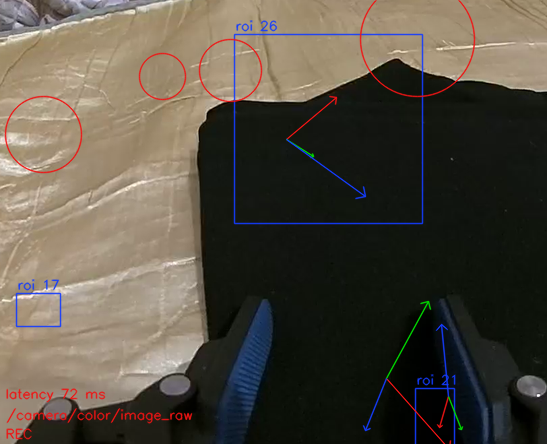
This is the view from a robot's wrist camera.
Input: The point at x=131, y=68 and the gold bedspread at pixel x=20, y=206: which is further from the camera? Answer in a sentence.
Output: The point at x=131, y=68 sits farther back.
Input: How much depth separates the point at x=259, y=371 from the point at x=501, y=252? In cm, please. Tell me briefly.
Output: By about 2.4 cm.
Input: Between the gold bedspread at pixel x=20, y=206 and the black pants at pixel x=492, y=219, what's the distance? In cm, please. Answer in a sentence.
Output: I'd say 23.2 cm.
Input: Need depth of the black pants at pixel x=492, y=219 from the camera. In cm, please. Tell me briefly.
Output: Looks like 13.7 cm.
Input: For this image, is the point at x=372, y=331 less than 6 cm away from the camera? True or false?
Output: false
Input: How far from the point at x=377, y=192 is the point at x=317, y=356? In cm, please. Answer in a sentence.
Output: That's roughly 6.6 cm.
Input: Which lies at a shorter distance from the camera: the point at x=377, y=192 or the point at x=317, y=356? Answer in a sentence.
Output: The point at x=317, y=356 is closer.
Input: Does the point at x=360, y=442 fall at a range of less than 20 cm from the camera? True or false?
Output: true
